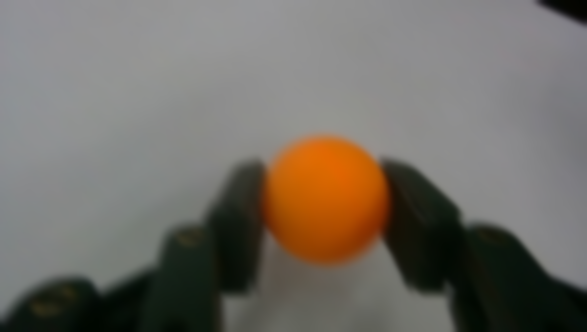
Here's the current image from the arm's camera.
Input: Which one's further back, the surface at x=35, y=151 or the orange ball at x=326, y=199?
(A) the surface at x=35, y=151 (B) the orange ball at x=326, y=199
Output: (A) the surface at x=35, y=151
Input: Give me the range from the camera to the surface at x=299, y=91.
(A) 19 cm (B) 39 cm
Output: (A) 19 cm
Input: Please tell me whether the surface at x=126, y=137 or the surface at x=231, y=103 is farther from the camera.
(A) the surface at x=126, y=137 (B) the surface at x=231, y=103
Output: (B) the surface at x=231, y=103
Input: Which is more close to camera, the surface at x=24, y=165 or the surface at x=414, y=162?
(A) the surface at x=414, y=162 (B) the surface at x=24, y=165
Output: (B) the surface at x=24, y=165
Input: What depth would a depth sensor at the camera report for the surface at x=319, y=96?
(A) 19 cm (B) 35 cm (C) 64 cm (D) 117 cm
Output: (A) 19 cm
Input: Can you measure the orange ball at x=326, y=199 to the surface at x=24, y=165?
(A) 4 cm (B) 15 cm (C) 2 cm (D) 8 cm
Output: (B) 15 cm
